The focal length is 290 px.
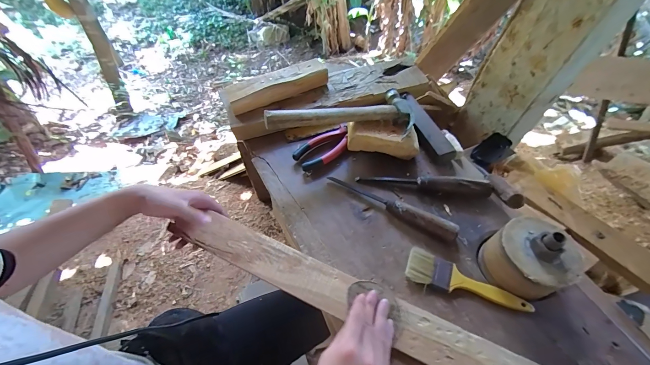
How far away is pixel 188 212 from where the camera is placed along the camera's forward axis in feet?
1.450

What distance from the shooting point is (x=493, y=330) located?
1.308ft

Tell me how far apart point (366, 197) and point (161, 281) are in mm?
1076

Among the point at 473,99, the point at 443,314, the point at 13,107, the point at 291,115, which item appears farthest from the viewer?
the point at 13,107

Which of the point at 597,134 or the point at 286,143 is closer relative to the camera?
the point at 286,143

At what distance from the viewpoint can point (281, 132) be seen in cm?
61.4

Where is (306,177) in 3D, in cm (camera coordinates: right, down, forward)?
(-3.7, -0.9, 55.1)

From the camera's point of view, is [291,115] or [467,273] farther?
[291,115]

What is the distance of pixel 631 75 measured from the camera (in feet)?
4.326

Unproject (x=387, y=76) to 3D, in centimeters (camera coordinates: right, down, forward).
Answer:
(14.5, -24.7, 66.6)

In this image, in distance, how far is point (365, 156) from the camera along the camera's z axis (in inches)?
22.72

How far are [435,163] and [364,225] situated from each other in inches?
7.92

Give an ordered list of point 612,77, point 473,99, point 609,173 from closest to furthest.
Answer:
point 473,99, point 612,77, point 609,173

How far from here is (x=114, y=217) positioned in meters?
0.450

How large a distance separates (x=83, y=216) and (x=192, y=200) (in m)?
0.148

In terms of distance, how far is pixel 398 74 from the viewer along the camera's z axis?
0.670m

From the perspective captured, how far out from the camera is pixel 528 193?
2.011 feet

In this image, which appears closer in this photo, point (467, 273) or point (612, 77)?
point (467, 273)

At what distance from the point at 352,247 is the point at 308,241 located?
0.073m

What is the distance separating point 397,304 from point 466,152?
46.1 cm

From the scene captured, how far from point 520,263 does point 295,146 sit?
1.419 ft

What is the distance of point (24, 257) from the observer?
400 mm

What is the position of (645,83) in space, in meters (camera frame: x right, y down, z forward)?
(1.454, -0.447, 1.297)
